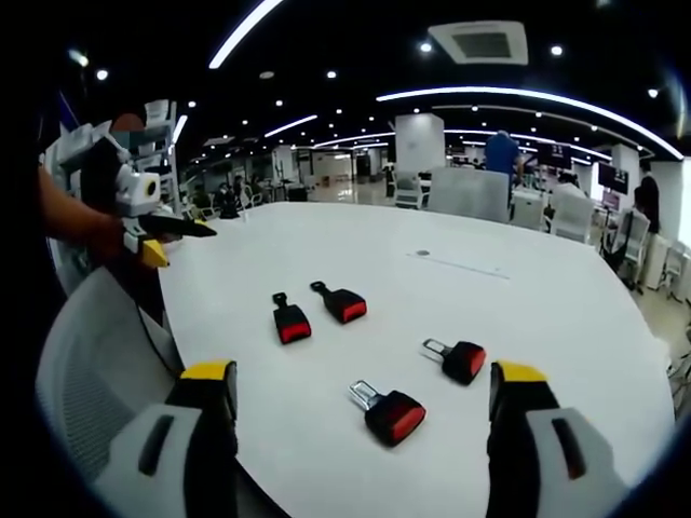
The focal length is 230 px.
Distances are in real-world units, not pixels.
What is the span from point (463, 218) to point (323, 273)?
0.82 metres

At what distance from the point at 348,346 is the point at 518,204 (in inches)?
125.53

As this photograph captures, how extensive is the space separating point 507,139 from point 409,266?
2.34 m

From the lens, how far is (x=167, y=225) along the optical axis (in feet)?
0.89

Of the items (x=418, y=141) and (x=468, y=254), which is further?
(x=418, y=141)

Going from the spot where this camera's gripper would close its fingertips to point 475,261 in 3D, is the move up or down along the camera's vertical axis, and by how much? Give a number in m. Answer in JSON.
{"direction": "up", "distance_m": 0.069}

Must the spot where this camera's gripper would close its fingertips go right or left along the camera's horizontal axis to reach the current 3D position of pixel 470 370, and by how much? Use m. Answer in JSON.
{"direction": "right", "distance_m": 0.132}

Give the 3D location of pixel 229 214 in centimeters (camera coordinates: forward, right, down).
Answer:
(143.5, -89.9, -35.9)

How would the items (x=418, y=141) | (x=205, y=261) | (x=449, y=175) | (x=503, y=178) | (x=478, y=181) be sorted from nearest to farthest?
(x=205, y=261) < (x=503, y=178) < (x=478, y=181) < (x=449, y=175) < (x=418, y=141)

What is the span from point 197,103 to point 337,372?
15.668 ft

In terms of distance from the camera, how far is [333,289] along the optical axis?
47.0 cm

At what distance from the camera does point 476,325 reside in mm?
330

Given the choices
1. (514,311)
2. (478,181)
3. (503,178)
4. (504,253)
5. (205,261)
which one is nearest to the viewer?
(514,311)

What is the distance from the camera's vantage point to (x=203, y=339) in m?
0.32

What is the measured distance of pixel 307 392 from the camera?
0.24 metres

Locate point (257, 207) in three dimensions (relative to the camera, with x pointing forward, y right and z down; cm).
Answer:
(172.3, -80.2, -46.7)

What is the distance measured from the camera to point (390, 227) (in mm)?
902

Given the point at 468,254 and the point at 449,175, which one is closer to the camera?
the point at 468,254

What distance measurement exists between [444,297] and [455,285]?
0.195ft

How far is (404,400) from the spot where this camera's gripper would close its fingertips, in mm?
115

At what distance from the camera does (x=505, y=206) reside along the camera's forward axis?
3.107 ft

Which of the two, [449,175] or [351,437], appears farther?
[449,175]

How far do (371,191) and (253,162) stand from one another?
3.63 metres

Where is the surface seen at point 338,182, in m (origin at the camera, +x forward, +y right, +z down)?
(6.067, -0.451, -2.266)

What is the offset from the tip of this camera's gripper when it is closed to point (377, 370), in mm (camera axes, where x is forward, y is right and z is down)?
(145, 25, 75)

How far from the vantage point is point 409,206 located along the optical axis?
294.2 centimetres

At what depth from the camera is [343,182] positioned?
6.04 metres
